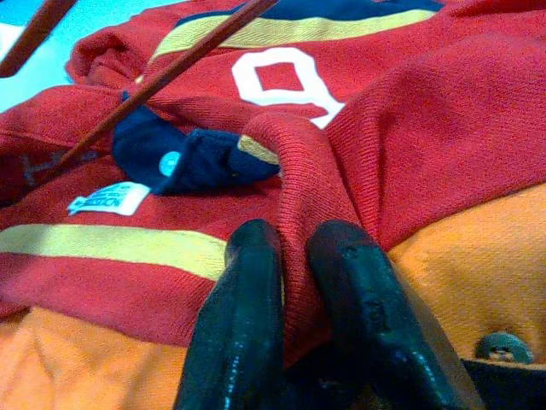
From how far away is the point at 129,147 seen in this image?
0.18 metres

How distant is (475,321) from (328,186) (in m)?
0.05

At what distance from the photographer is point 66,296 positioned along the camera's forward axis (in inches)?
5.43

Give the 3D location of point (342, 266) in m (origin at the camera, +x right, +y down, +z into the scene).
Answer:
(0.014, 0.013, 0.070)

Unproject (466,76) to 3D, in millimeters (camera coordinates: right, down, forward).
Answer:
(61, -39, 108)

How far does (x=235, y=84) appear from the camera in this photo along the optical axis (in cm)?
18.7

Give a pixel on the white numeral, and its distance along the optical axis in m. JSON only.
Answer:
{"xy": [286, 81], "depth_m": 0.189}

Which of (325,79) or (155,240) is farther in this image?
(325,79)

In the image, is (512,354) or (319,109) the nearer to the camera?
(512,354)

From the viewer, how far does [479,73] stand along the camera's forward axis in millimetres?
107

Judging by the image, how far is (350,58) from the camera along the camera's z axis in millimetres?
190

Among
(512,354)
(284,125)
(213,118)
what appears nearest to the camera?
(512,354)

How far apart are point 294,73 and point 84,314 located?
0.15 metres

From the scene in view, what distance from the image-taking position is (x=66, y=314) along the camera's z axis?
0.456ft

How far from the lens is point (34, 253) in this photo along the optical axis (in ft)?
0.52

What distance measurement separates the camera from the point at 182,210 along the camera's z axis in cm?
15.3

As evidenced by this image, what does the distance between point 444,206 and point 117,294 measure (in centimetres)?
11.5
